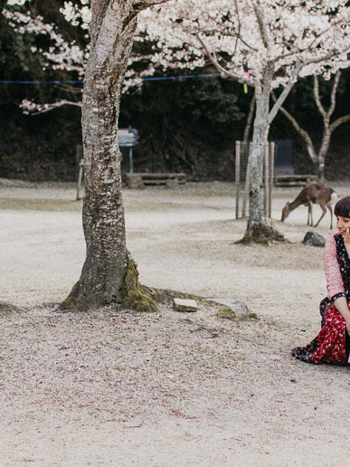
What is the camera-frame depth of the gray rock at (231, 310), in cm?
564.1
